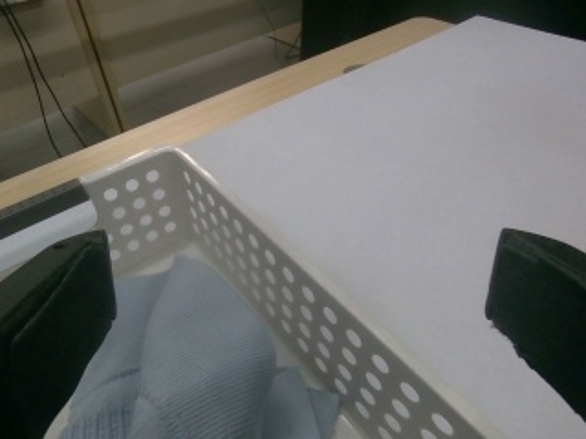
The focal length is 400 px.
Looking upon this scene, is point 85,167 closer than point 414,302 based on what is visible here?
No

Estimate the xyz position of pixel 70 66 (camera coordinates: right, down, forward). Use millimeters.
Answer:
(-720, -495, 1221)

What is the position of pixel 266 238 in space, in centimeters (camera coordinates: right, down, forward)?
(-1.4, 1.0, 20.3)

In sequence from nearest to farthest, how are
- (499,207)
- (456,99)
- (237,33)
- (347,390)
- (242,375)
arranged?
(242,375), (347,390), (499,207), (456,99), (237,33)

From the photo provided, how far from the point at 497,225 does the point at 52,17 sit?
1.32m

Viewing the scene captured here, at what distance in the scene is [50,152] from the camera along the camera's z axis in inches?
58.69

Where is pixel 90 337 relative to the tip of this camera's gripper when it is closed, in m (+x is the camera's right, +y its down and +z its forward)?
(-0.040, 0.016, -0.037)

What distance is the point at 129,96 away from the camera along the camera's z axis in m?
1.69

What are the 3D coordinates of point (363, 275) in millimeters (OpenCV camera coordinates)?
(50, 40, 292)

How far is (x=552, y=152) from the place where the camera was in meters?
0.40

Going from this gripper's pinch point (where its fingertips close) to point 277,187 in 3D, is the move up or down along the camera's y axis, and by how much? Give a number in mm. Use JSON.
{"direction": "up", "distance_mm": 36}

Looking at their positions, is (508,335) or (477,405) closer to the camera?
(508,335)

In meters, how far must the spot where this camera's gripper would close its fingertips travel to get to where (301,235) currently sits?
0.20

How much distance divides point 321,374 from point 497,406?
99 millimetres

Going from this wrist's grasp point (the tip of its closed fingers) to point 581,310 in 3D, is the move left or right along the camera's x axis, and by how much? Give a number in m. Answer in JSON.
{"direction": "right", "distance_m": 0.048}

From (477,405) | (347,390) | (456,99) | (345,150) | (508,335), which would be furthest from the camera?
(456,99)

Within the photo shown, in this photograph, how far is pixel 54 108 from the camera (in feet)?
4.11

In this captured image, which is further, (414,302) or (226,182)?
(226,182)

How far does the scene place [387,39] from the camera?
64.7 cm

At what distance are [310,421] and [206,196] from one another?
0.14 metres

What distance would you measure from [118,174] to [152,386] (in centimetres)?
15.8

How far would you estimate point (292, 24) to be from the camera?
69.75 inches

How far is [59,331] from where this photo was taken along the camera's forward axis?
66 millimetres

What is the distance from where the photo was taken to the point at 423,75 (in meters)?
0.51

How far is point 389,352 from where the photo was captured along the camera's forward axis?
0.522 ft

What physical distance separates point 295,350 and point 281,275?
0.188ft

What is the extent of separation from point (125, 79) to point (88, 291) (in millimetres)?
1510
